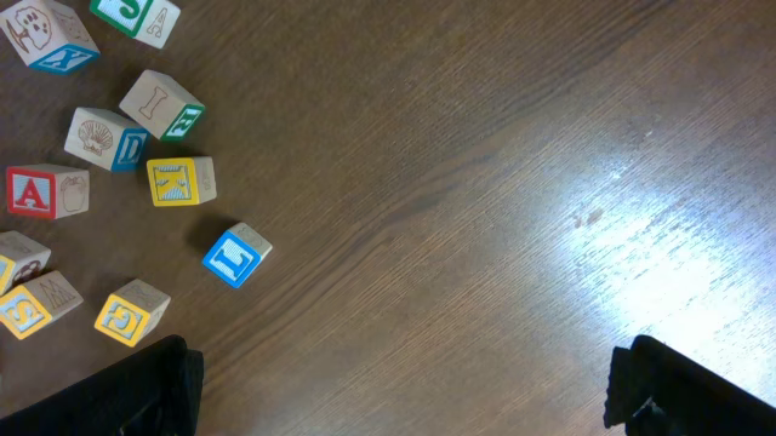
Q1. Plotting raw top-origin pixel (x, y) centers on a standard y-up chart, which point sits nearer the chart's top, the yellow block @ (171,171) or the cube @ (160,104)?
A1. The yellow block.

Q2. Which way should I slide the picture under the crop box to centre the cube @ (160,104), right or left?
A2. Right.

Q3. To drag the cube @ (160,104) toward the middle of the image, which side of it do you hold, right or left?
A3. Right.

